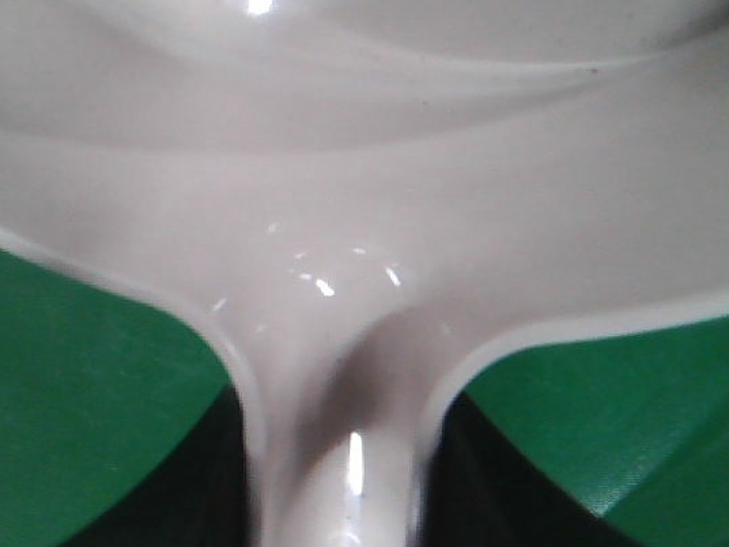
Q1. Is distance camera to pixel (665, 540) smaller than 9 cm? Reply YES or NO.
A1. NO.

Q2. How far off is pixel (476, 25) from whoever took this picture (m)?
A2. 0.125 m.

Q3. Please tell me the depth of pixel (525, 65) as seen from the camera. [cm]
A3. 12.6 cm.

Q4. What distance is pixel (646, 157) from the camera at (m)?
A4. 0.118 m.

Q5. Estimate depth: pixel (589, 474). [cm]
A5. 19.6 cm.

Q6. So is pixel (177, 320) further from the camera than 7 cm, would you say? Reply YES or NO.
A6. YES.

